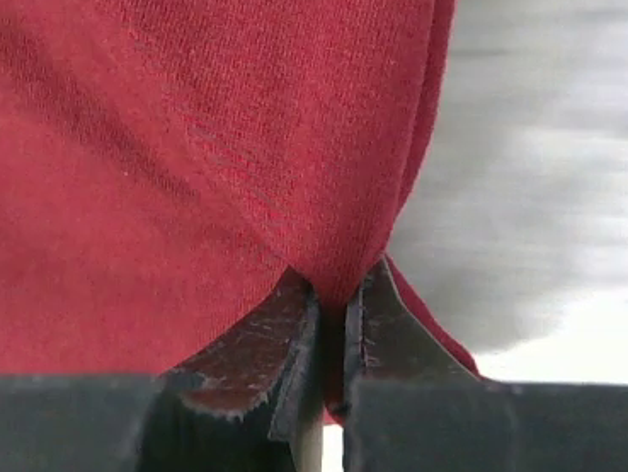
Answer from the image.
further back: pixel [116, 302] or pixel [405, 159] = pixel [116, 302]
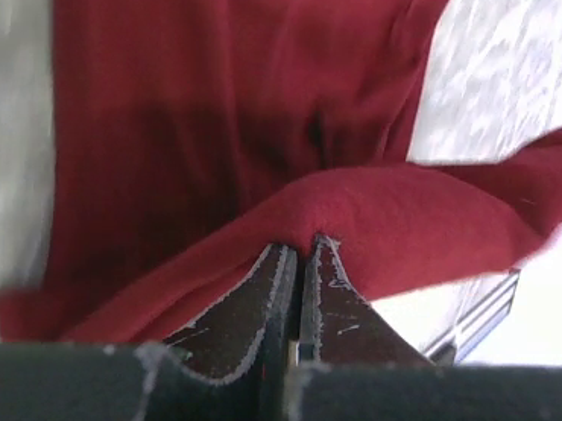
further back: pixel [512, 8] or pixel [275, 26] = pixel [512, 8]
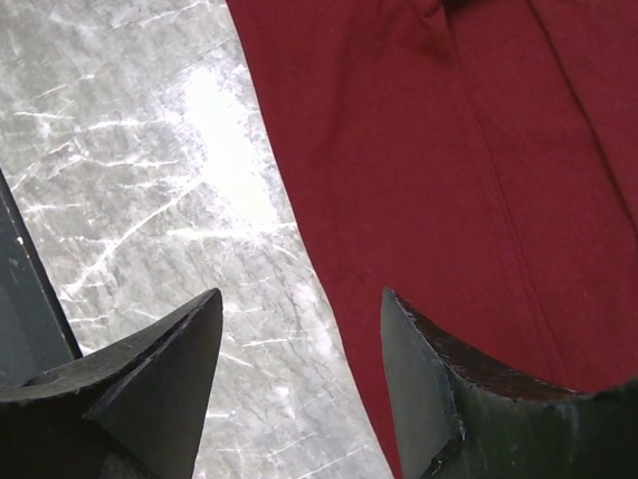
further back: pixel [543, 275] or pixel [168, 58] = pixel [168, 58]
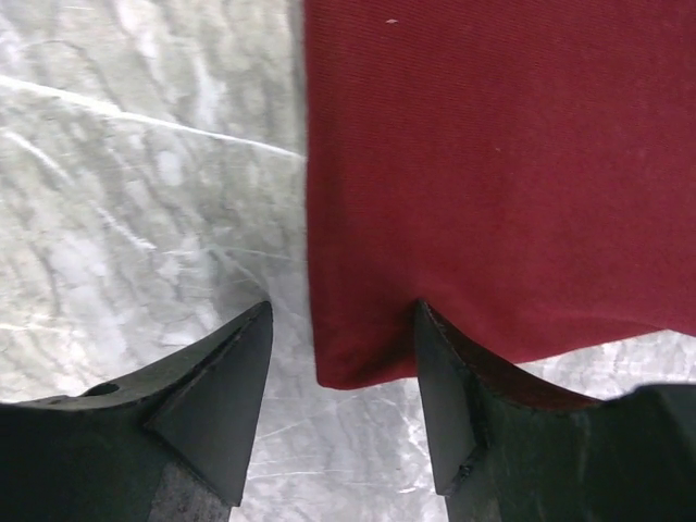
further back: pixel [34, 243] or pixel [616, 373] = pixel [616, 373]
